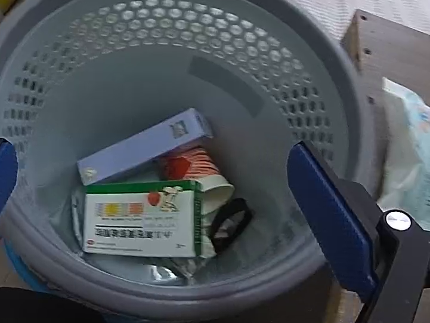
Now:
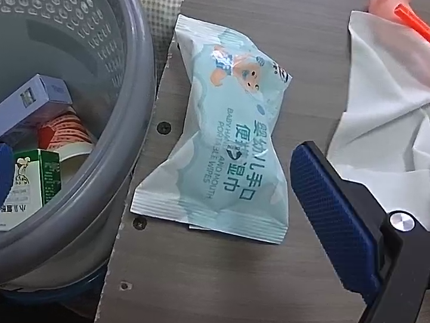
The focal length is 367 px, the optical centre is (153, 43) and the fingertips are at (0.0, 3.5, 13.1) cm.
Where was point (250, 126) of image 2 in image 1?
out of view
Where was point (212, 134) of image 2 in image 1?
[428, 165]
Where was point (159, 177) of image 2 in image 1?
[393, 196]
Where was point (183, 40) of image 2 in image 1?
[391, 97]
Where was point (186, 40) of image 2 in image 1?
[395, 98]
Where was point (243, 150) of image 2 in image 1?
out of view
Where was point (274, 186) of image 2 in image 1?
out of view
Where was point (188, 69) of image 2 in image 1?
[395, 119]
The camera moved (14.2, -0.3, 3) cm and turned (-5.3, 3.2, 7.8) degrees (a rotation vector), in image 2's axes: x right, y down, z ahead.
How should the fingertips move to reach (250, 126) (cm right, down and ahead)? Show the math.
Same point in image 1: out of view, so can't triangulate
Depth: about 16.1 cm
Right of the camera: about 4.5 cm
Down from the camera: about 3.8 cm
Offset = (right, down, depth) - fingertips = (4.5, 3.8, 16.1) - (0.0, 3.5, 13.1) = (4.5, 0.3, 3.0) cm
Is that point where the fingertips would close? no
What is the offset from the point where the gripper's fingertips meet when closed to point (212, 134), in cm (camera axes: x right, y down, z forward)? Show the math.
Same point in image 1: (428, 165)
Lens distortion: too large to triangulate
Depth: about 15.5 cm
Right of the camera: about 2.6 cm
Down from the camera: about 4.0 cm
Offset = (right, down, depth) - fingertips = (2.6, 4.0, 15.5) - (0.0, 3.5, 13.1) = (2.6, 0.5, 2.4) cm
Is that point where the fingertips would close? no
